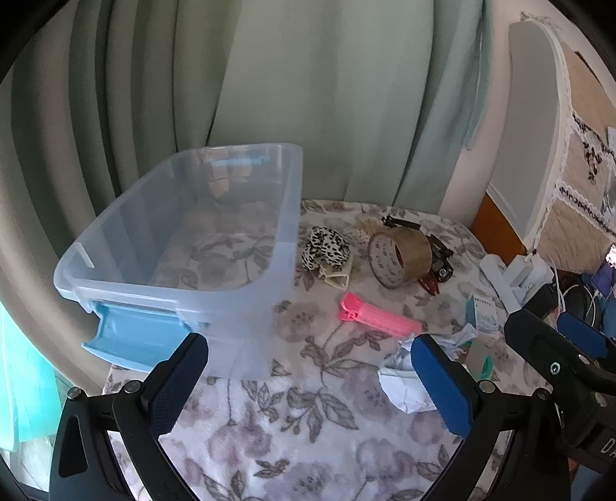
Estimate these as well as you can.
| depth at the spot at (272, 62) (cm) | 29 |
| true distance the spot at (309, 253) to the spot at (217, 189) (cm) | 20 |
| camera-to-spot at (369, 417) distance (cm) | 19 |
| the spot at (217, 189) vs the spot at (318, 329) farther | spot at (217, 189) |
